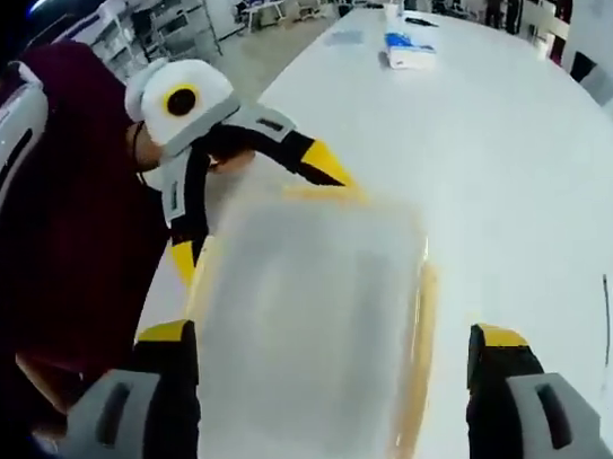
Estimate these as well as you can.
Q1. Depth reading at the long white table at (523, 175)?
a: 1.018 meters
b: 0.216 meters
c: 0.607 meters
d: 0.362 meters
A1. b: 0.216 meters

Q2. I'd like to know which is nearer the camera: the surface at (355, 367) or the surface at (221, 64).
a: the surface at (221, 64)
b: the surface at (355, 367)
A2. b: the surface at (355, 367)

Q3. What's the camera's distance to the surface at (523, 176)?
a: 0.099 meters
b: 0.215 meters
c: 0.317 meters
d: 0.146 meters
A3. b: 0.215 meters

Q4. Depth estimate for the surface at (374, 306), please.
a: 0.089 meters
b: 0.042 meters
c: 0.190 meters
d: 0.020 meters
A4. c: 0.190 meters

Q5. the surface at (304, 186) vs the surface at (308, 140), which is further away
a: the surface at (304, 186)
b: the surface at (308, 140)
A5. a: the surface at (304, 186)

